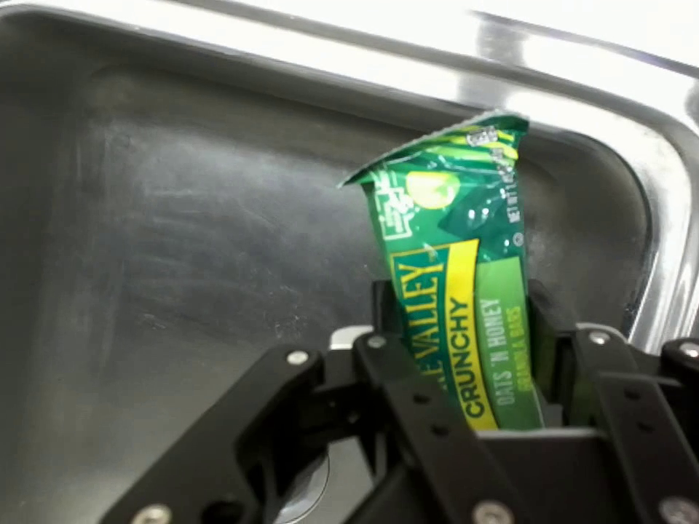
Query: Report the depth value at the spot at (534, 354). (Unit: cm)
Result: 15.1 centimetres.
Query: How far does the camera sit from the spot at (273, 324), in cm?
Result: 40.3 centimetres.
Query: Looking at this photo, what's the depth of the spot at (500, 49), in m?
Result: 0.234 metres.
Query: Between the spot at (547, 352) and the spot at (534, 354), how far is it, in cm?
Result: 1.2 centimetres.
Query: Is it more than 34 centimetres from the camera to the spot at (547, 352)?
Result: Nope.
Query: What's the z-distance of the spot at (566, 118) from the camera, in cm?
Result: 24.2 centimetres.
